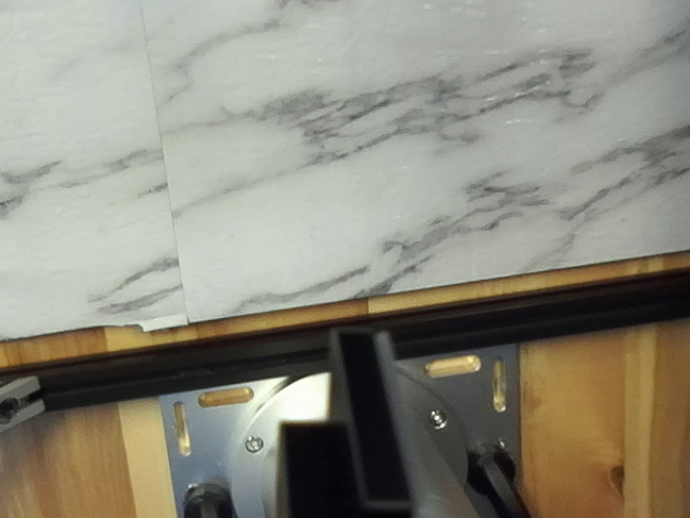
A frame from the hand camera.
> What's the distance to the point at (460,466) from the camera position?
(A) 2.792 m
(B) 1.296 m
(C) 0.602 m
C
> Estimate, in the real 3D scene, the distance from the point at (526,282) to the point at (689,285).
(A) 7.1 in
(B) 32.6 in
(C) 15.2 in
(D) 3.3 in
D
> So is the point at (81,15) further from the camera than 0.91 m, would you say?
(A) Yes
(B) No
B
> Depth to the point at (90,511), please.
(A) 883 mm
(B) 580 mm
B
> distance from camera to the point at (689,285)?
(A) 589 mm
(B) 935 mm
A
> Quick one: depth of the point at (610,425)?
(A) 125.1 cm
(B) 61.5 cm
B
